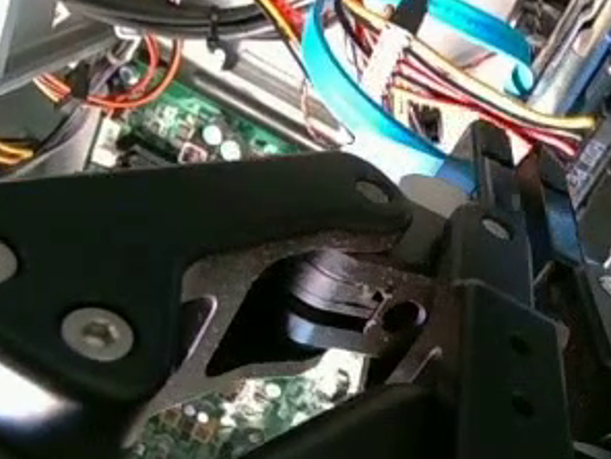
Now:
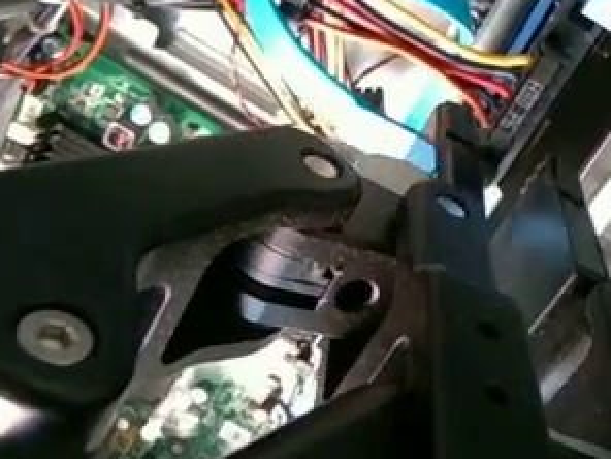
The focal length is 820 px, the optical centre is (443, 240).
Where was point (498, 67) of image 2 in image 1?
[563, 127]
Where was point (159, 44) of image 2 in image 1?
[226, 66]
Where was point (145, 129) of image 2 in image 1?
[217, 147]
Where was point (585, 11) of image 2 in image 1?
out of view
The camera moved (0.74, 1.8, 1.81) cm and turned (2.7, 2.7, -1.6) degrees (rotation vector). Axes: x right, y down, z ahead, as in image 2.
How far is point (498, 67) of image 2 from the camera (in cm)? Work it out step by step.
In image 1: (563, 127)
Lens distortion: small
Without the rotation = (563, 127) rotated by (-2.7, -2.7, 1.6) degrees = (526, 170)
Shift in y = 170 - 67 = 103 px
Pixels from centre = 170 - 240 = -70 px
Depth = (focal length * move down - pixels from centre * move ahead) / shift = (820 * 1.8 - (-70) * 1.81) / 103 = (1476 - (-126.7)) / 103 = 1602.7 / 103 = 15.6 cm
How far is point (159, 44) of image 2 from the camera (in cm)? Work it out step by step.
In image 1: (226, 66)
Lens distortion: small
Without the rotation = (226, 66) rotated by (-2.7, -2.7, 1.6) degrees = (191, 97)
Shift in y = 97 - 44 = 53 px
Pixels from centre = 97 - 240 = -143 px
Depth = (focal length * move down - pixels from centre * move ahead) / shift = (820 * 1.8 - (-143) * 1.81) / 53 = (1476 - (-258.83)) / 53 = 1734.83 / 53 = 32.7 cm
